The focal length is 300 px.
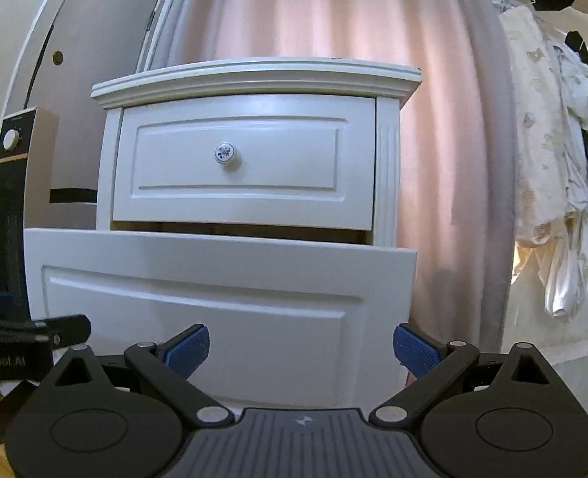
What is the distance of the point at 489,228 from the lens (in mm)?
798

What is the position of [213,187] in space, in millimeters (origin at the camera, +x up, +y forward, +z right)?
(74, 415, -114)

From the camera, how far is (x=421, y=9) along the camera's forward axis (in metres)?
0.82

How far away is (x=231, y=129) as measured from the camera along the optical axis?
1.338ft

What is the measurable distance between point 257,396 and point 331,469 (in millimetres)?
211

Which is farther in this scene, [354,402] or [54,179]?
[54,179]

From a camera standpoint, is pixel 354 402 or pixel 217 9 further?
pixel 217 9

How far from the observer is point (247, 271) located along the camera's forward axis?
22.0cm

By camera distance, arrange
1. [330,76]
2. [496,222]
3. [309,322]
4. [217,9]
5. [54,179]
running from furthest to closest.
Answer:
1. [217,9]
2. [496,222]
3. [54,179]
4. [330,76]
5. [309,322]

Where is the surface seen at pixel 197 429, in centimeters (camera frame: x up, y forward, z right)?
(-3.9, 5.2, -2.1)

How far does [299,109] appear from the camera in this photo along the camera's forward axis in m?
0.40

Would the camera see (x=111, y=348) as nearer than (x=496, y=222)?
Yes

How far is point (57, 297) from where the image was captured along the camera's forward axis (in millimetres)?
240

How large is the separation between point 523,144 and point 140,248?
103.1 cm

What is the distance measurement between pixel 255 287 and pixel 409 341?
0.13m

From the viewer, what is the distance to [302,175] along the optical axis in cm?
40.3

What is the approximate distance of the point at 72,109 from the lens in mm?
654

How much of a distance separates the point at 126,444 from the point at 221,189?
0.40 m

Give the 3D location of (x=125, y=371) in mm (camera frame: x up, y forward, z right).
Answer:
(-36, 70, -48)

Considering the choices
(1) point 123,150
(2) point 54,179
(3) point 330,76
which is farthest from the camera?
(2) point 54,179

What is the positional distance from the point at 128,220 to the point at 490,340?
1.05 m

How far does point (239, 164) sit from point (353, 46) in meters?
0.76

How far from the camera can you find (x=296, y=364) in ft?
0.73
